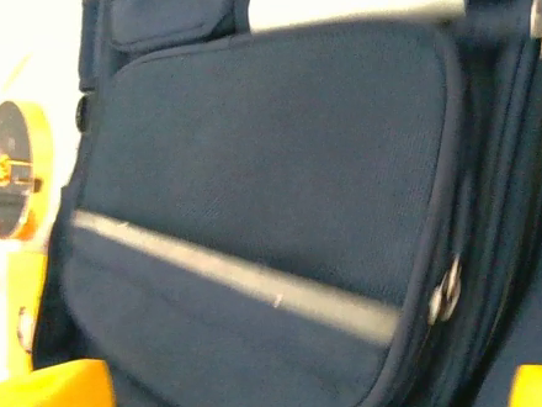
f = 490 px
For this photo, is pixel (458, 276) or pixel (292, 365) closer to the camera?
Pixel (458, 276)
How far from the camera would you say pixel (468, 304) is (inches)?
About 6.1 inches
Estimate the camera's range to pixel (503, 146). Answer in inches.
About 6.1 inches
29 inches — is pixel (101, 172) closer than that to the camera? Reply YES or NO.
YES
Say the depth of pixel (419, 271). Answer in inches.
About 6.0 inches
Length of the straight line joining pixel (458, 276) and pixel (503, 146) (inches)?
About 1.8 inches
